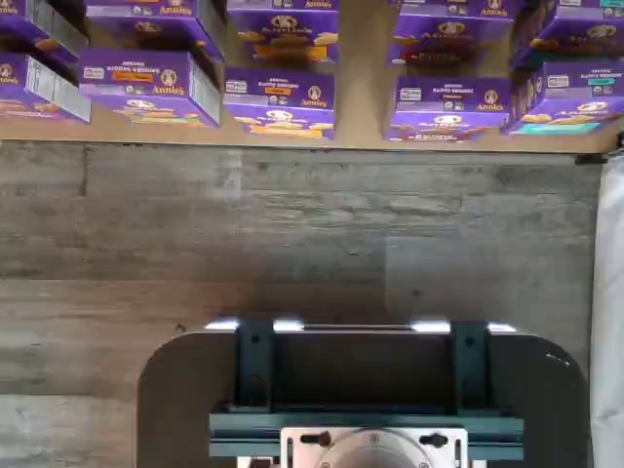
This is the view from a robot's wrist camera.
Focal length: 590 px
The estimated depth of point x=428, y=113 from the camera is 73.0 cm.
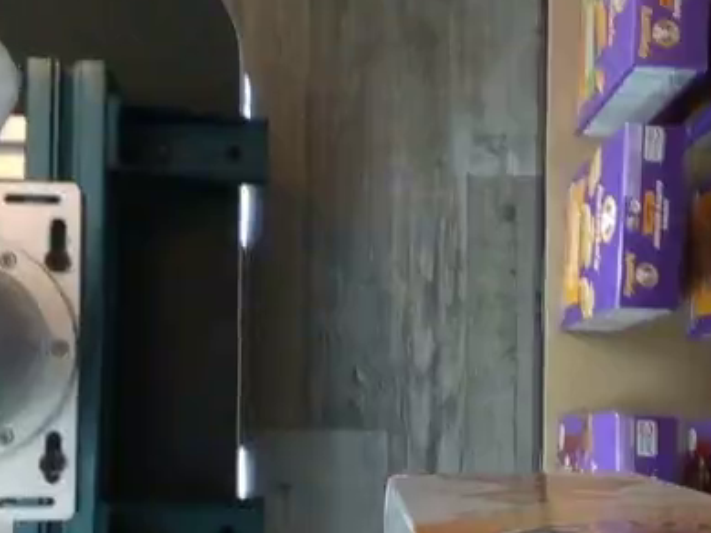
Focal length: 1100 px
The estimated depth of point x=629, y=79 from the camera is 84.4 cm.
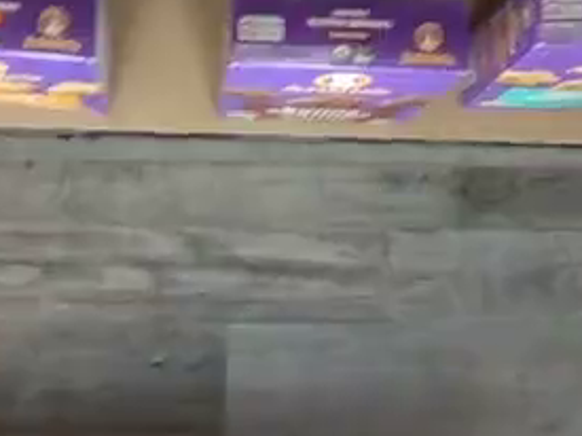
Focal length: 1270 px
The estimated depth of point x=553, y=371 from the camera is 100.3 cm.
